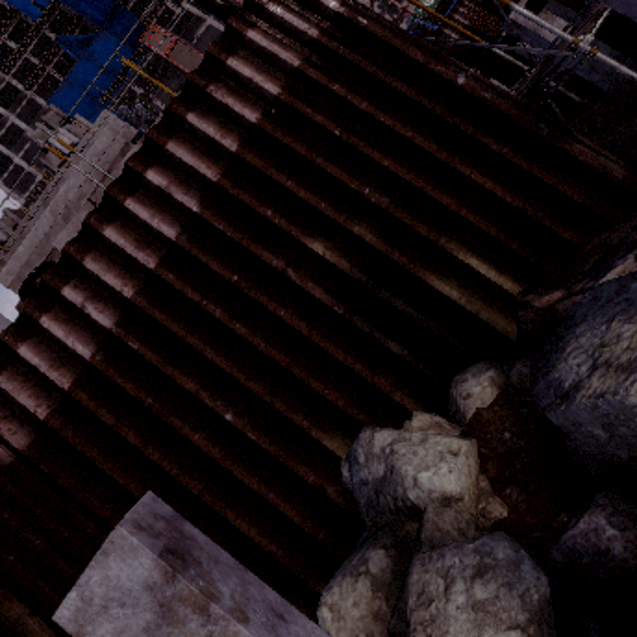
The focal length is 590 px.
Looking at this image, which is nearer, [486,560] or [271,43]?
[486,560]

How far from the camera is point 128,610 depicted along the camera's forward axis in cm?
345

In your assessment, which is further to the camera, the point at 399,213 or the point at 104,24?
the point at 104,24

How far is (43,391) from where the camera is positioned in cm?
825

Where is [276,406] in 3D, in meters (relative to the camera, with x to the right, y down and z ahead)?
(-0.59, 1.08, 8.09)

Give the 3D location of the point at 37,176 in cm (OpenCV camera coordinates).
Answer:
(-3624, -1831, 7157)

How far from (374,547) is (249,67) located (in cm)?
614

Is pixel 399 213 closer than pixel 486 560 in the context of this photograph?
No

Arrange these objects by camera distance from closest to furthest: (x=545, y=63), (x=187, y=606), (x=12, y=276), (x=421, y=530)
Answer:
1. (x=187, y=606)
2. (x=421, y=530)
3. (x=545, y=63)
4. (x=12, y=276)

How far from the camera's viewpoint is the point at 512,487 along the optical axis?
19.6 feet

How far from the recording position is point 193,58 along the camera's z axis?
64036 mm

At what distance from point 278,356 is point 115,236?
2.81 metres

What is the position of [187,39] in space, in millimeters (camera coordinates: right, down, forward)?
(-17040, -36247, 70820)

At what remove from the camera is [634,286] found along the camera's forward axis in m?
5.71

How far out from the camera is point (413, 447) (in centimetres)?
616

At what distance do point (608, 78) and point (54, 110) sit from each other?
12159 millimetres

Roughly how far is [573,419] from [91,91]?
3044 inches

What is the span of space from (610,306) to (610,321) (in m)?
0.32

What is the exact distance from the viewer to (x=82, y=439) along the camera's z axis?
8.16m

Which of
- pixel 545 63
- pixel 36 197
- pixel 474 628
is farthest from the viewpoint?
pixel 36 197

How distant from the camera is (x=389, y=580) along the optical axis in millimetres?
5652

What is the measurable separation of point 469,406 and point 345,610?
2.27 metres

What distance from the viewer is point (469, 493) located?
19.3 ft
